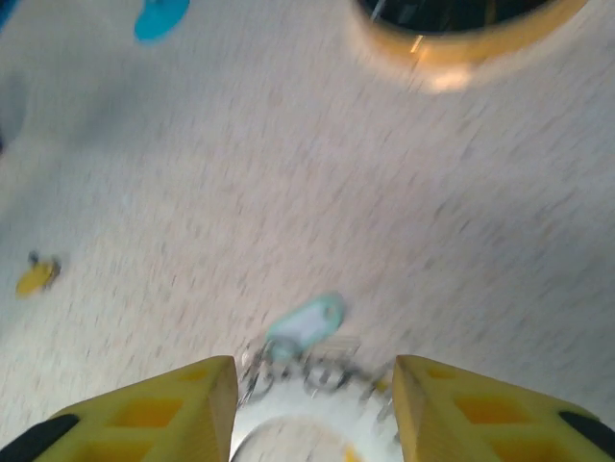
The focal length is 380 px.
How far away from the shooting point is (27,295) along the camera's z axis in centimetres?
32.4

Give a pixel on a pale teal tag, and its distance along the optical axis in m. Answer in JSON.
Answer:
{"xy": [306, 325], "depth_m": 0.213}

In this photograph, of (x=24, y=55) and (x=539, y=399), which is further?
(x=24, y=55)

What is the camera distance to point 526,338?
17.0 cm

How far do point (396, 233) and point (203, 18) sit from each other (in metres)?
0.302

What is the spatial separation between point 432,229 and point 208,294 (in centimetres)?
14.7

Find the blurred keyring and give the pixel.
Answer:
(327, 374)

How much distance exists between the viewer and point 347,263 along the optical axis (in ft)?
0.711

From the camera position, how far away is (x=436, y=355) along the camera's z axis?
0.596ft

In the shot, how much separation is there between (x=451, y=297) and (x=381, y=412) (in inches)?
2.60

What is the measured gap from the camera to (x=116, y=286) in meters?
0.285

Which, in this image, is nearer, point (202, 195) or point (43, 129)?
point (202, 195)

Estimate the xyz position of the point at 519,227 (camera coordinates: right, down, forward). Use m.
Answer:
(0.105, -0.004, 0.187)

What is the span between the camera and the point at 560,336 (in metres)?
0.165

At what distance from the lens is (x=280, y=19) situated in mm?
318

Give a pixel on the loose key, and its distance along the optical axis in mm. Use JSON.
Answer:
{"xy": [36, 276], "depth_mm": 325}

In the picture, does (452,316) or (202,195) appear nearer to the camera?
(452,316)

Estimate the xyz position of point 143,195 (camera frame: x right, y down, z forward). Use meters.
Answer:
(-0.136, -0.032, 0.309)

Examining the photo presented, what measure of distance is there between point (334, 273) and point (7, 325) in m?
0.299

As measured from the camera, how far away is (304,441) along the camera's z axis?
19.2 cm
